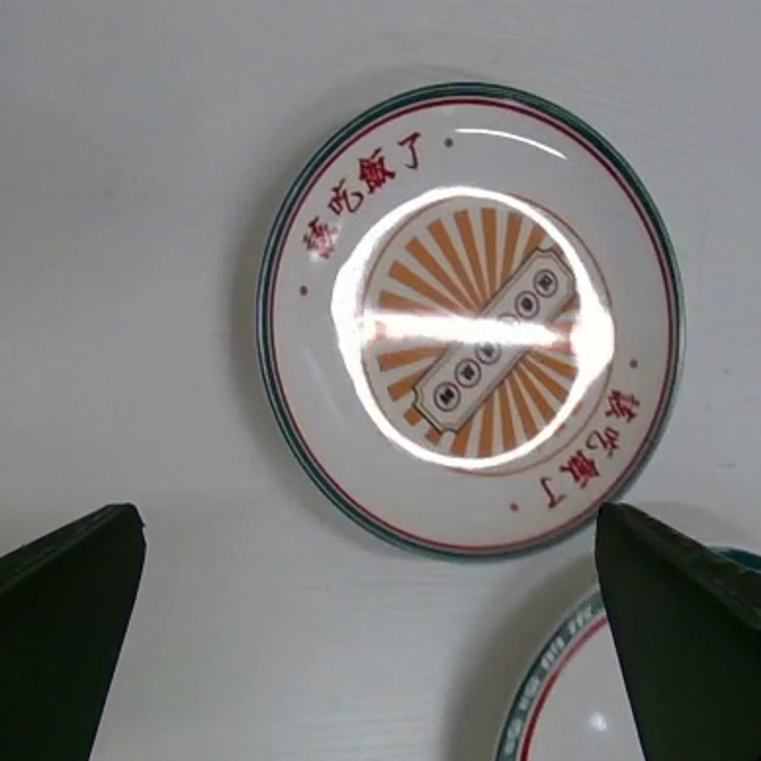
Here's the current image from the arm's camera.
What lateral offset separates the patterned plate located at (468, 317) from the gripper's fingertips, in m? 0.036m to the right
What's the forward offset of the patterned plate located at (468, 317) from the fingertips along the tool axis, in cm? about 14.4cm
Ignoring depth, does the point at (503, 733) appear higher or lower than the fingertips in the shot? lower
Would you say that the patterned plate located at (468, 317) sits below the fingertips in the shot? no
